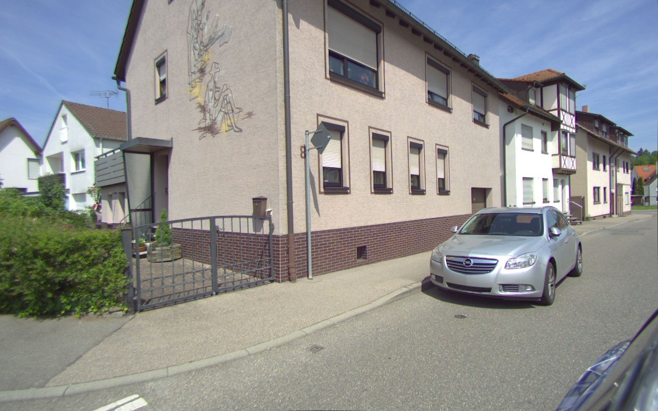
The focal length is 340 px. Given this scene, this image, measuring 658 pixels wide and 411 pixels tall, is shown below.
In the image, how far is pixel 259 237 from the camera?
6.58 meters

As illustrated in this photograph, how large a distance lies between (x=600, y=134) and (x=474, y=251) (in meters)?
28.6

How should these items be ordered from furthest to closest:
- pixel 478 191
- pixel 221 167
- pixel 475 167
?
pixel 478 191 > pixel 475 167 > pixel 221 167

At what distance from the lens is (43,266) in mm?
4068

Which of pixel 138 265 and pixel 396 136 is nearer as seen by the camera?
pixel 138 265

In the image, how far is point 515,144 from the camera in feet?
58.9

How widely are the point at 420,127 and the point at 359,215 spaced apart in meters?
3.89

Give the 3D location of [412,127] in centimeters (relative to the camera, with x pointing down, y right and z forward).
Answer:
(-204, 255, 981)

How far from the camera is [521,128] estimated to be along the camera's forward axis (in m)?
18.2

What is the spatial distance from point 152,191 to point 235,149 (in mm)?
4702

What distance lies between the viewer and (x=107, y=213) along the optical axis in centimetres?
1409

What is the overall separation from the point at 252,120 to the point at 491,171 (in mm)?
11537

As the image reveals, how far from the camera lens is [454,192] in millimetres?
11797

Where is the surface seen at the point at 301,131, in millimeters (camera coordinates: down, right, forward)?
(-1323, -458, 6633)

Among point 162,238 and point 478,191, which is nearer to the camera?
point 162,238

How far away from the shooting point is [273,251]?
619 centimetres

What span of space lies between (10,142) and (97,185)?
22.7m

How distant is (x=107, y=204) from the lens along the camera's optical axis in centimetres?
1409

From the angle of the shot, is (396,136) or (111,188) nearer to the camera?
(396,136)

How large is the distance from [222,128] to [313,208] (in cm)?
279

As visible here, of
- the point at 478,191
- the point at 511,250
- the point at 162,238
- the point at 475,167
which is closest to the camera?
the point at 511,250

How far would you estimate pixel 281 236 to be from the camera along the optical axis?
6223 mm

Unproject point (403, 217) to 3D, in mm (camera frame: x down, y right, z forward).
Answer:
(421, 2146, 9254)
